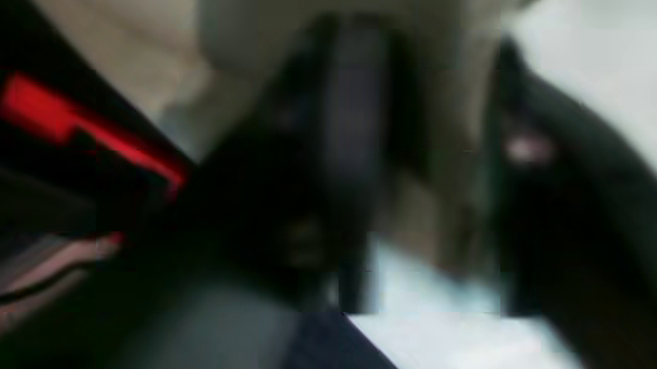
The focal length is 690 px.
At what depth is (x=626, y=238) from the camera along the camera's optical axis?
0.228 ft

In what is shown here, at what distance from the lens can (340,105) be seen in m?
0.093

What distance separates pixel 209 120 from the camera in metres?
0.152

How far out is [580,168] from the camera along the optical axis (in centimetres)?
8.0

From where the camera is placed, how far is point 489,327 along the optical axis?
0.585 ft

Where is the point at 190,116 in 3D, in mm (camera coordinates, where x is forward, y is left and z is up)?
(154, 29, 15)

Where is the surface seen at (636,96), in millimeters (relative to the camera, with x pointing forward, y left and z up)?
(127, -60, 17)

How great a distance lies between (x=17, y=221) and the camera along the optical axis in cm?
17.7

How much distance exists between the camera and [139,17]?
0.487ft

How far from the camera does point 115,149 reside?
0.190m

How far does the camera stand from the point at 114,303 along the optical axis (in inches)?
2.71
